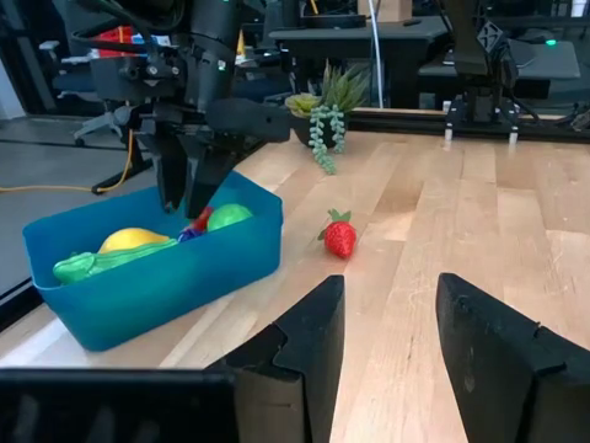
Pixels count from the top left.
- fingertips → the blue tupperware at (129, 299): 24.6 centimetres
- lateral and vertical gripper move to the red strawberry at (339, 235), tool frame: 2.1 centimetres left, 8.3 centimetres down
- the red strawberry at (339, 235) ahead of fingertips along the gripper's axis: 25.7 centimetres
